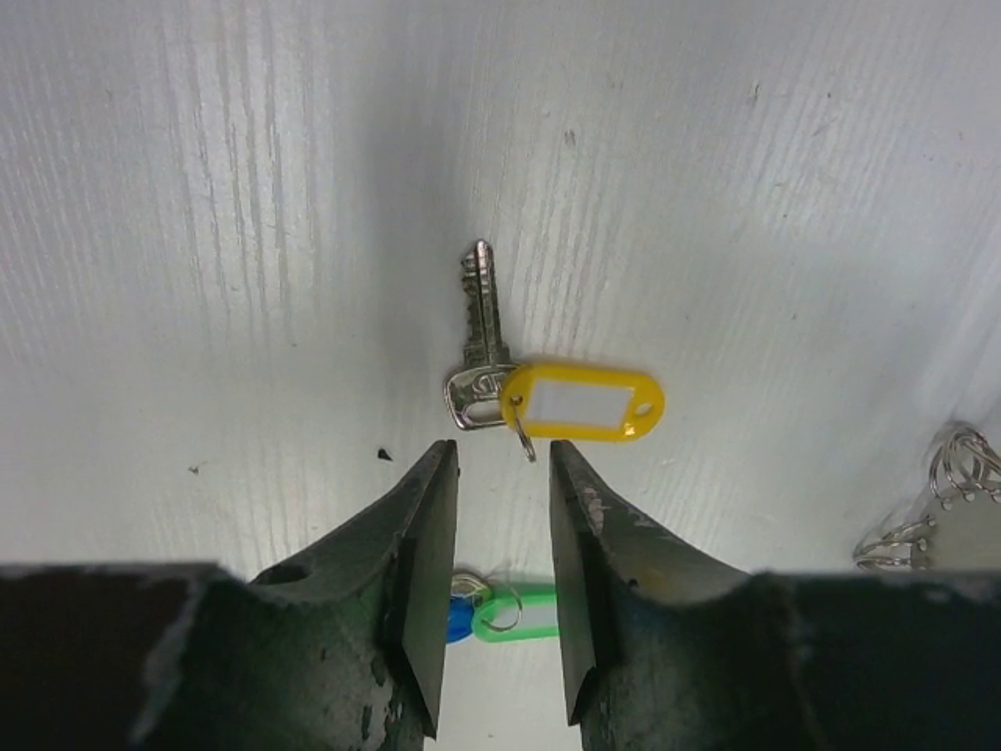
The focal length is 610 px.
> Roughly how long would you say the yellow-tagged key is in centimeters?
4.8cm
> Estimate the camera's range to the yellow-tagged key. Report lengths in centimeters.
17.0cm
